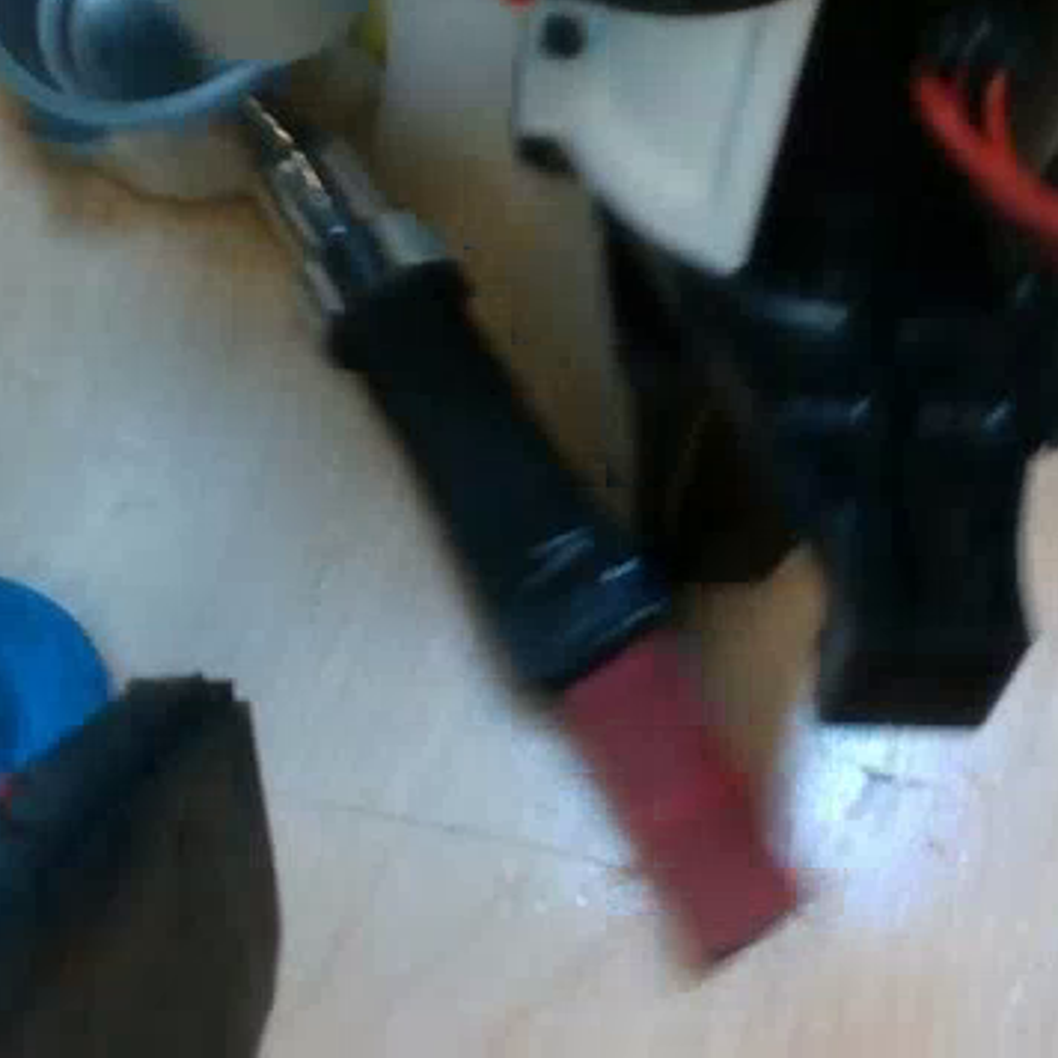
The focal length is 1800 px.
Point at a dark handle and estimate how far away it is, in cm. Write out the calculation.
Pixel: (566, 589)
Edges: (377, 290), (606, 656)
Size in pixels = √((606 - 377)² + (656 - 290)²) = 432 px
True size ≈ 6.8 cm
Depth = focal length × true size / size in pixels = 1800 × 6.8 / 432 = 28.3 cm
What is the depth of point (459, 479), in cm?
27.6
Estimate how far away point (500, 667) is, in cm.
29.2
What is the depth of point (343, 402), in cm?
30.2
